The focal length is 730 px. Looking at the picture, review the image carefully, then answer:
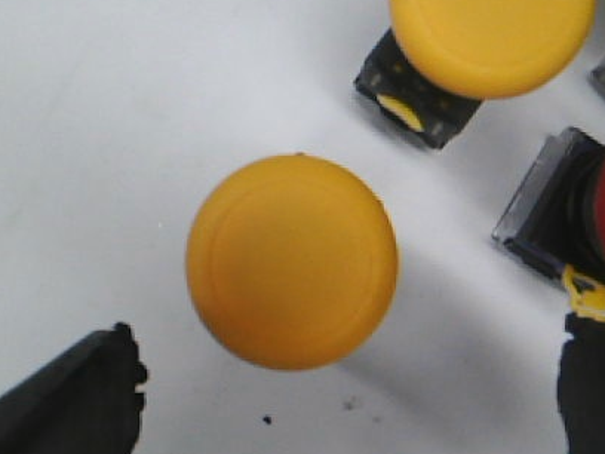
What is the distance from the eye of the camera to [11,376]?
0.206 metres

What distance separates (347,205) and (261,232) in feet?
0.053

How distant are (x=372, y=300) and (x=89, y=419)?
0.051 meters

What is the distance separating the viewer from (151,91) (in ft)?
0.679

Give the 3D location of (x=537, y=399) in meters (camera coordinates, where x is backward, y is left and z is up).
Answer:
(-0.205, -0.067, -0.049)

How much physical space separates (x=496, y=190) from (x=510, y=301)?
3.2 centimetres

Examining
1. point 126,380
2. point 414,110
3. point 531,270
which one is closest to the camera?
point 126,380

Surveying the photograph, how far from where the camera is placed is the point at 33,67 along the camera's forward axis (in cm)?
20.7

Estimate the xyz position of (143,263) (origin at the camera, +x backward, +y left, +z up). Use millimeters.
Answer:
(-206, 44, -10)

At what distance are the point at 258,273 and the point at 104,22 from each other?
0.112 meters

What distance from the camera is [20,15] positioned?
20.8 cm

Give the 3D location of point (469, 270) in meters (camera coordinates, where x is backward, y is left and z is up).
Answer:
(-0.206, -0.048, -0.013)

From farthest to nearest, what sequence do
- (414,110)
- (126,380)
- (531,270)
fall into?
(531,270)
(414,110)
(126,380)

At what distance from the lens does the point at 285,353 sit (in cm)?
13.0

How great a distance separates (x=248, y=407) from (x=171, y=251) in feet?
0.159

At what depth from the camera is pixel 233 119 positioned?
0.207 m

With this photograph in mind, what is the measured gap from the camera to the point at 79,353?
10.5cm

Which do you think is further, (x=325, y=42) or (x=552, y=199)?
(x=325, y=42)

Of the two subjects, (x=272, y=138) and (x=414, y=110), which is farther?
(x=272, y=138)

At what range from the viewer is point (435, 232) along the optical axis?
206 millimetres

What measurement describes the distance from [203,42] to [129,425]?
0.122 m

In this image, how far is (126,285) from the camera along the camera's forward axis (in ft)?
0.677

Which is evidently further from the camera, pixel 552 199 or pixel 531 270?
pixel 531 270
